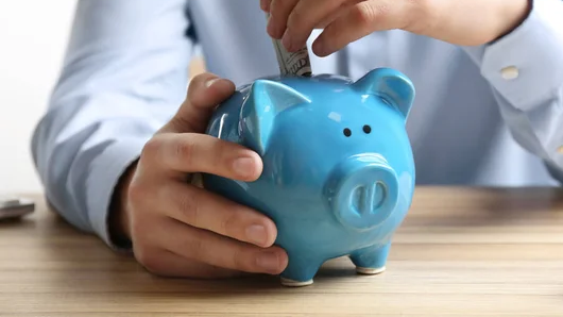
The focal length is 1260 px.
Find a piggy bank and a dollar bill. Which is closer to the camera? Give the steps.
Piggy bank: at (323, 164), depth ~ 63.9 cm
Dollar bill: at (292, 61), depth ~ 71.0 cm
Comparison: 63.9 < 71.0
Answer: piggy bank
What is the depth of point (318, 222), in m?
0.65
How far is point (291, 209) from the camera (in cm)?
64.5
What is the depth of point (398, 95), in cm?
68.8
